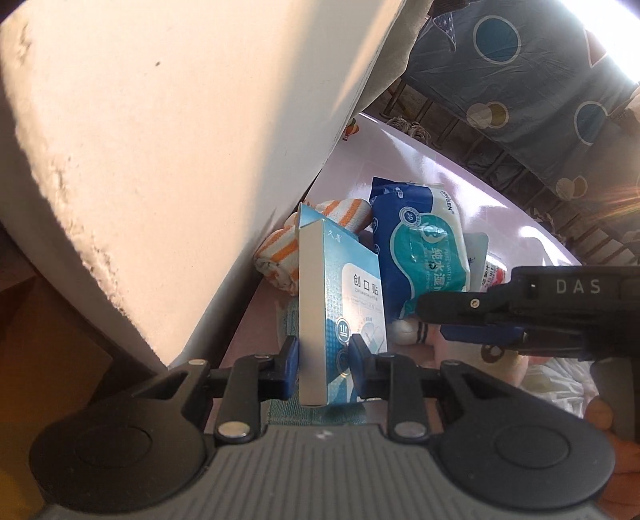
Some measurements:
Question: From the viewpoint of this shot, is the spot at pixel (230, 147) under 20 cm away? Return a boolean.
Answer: True

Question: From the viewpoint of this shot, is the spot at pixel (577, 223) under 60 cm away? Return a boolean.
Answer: False

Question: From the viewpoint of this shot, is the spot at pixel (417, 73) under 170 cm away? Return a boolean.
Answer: True

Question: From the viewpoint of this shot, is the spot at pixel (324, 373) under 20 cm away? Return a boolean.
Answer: True

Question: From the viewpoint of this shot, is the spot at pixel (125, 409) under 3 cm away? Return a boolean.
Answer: False

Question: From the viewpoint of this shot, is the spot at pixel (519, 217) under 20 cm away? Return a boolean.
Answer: False

